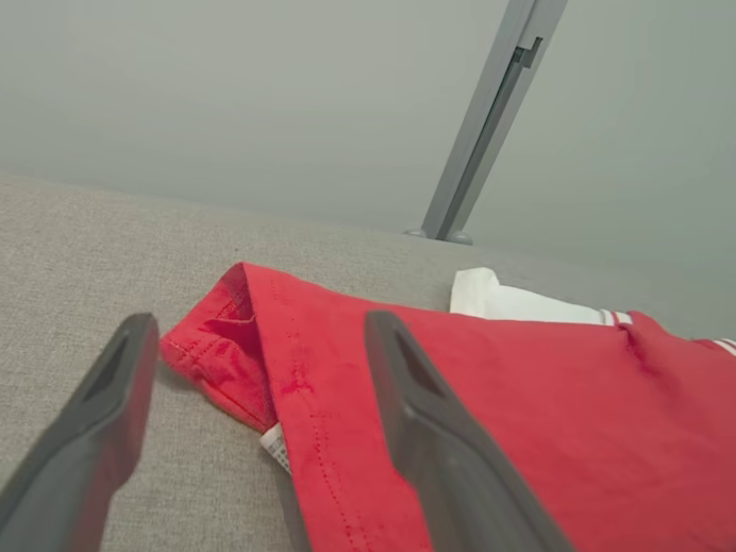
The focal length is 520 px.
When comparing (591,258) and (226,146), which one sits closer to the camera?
(226,146)

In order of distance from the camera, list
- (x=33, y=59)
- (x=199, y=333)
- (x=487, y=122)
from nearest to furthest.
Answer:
(x=199, y=333) → (x=33, y=59) → (x=487, y=122)

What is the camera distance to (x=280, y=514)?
184 mm

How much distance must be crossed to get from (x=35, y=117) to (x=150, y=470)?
556 mm

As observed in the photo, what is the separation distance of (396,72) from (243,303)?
0.476 metres

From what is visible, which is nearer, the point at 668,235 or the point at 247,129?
the point at 247,129

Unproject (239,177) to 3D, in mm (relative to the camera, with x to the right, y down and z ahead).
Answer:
(-164, -126, 663)

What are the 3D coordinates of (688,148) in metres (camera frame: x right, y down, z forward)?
(0.425, -0.172, 0.777)

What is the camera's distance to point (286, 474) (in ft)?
0.646

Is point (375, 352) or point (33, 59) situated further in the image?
point (33, 59)

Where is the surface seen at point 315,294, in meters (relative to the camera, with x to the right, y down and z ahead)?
(-0.026, 0.009, 0.258)

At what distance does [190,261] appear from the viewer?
30.2 cm

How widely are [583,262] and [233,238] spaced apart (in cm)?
66.1

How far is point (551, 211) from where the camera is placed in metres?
0.800

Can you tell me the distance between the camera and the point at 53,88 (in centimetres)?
54.8

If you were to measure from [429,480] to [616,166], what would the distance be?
31.01 inches

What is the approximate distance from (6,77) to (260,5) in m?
0.300

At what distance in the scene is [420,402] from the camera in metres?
0.083

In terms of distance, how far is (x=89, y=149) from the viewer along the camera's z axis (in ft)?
1.960

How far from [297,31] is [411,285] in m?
0.379

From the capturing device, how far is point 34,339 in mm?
212

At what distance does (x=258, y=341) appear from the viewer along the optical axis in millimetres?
228

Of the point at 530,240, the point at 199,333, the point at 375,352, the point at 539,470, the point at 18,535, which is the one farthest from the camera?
the point at 530,240
